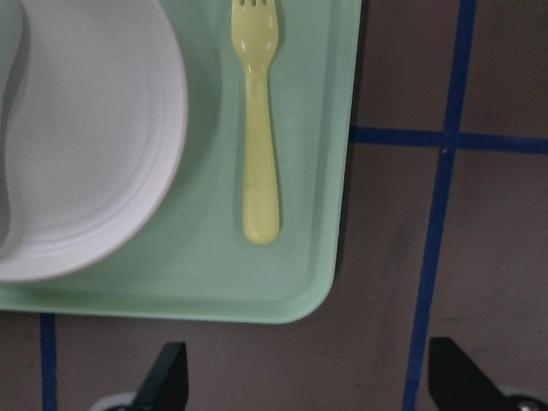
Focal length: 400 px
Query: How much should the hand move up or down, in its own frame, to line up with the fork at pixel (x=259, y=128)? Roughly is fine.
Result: 9 cm up.
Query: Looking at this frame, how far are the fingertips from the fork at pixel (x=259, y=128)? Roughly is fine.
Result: 12 cm.
